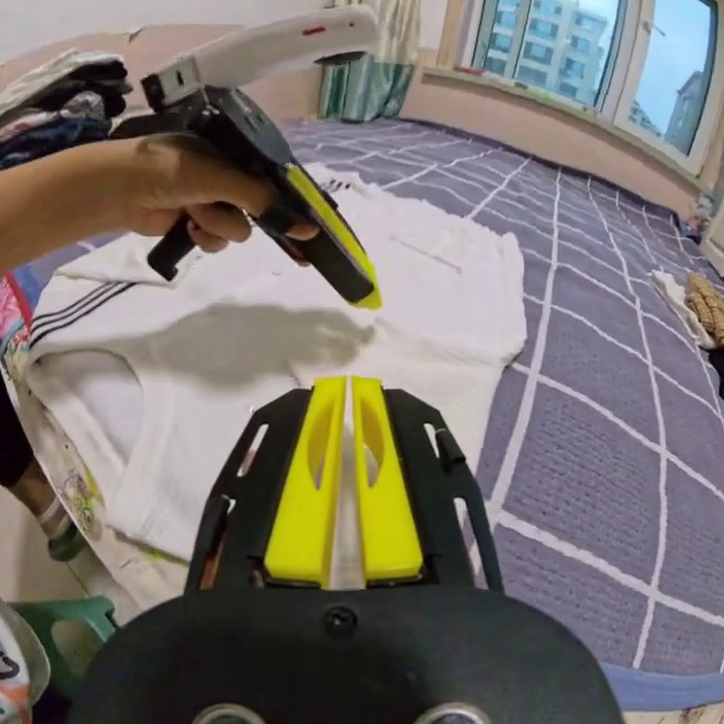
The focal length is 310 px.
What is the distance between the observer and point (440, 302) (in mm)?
376

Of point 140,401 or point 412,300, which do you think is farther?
point 412,300

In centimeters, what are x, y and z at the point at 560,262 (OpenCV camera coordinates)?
(40.6, -21.1, 54.6)

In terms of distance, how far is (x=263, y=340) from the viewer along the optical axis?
0.972 ft

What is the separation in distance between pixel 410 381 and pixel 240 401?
152 mm

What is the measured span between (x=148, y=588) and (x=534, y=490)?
0.313 m

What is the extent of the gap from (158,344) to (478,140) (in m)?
2.112

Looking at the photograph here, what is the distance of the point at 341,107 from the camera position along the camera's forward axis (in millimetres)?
1601

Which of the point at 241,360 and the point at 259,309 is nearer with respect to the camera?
the point at 241,360

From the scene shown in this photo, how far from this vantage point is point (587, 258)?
59.3 centimetres

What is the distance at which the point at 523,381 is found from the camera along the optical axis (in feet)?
1.013

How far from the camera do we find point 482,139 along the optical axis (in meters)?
1.571

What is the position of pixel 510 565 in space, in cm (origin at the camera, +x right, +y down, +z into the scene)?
(10.9, 14.5, 17.8)

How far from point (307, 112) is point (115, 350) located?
216.2cm

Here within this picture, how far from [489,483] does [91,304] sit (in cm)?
48.0

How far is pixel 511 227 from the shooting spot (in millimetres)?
636

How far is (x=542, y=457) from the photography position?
0.802ft

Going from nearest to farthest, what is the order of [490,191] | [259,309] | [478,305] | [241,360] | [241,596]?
[241,596], [241,360], [259,309], [478,305], [490,191]

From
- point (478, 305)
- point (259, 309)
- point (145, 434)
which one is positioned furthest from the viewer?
point (478, 305)

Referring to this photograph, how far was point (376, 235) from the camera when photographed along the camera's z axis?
473 millimetres

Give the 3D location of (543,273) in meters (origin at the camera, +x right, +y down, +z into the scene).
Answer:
(0.329, -0.166, 0.497)

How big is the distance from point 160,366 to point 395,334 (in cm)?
23.6

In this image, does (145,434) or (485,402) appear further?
(485,402)
